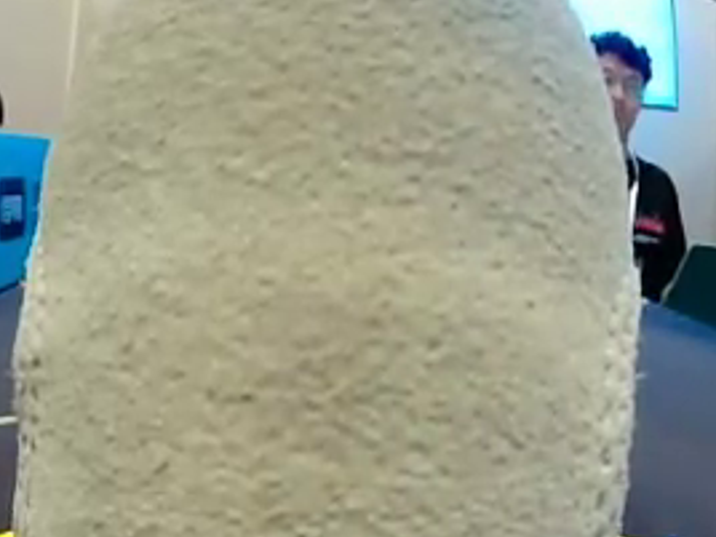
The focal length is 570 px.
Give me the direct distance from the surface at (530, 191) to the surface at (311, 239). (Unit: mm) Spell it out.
Twenty-one millimetres.

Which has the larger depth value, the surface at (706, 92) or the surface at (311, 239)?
The surface at (706, 92).

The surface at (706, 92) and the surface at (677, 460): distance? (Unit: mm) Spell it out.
Two thousand six hundred one millimetres.

